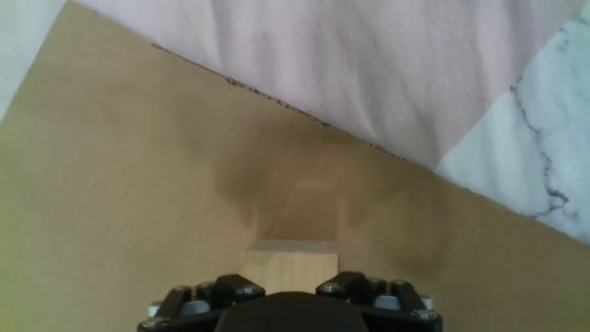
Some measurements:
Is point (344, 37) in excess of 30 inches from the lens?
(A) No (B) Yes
A
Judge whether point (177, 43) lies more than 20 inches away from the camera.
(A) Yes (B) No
B
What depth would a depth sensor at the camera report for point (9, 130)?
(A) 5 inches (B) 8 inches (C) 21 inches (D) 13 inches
D
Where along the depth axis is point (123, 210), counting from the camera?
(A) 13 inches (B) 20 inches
A
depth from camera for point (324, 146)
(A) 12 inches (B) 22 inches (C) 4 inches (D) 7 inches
A
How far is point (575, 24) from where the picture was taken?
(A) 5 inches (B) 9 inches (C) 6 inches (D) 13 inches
D
